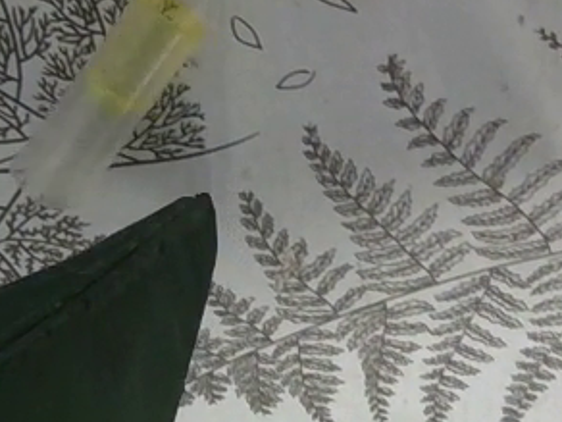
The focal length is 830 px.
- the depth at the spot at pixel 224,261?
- About 16.7 cm from the camera.
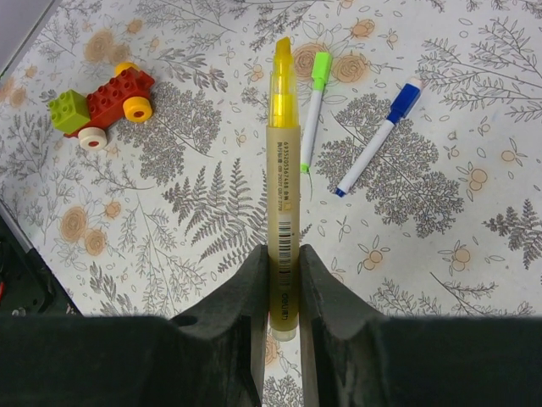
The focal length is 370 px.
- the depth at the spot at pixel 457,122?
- About 27.6 cm from the camera.
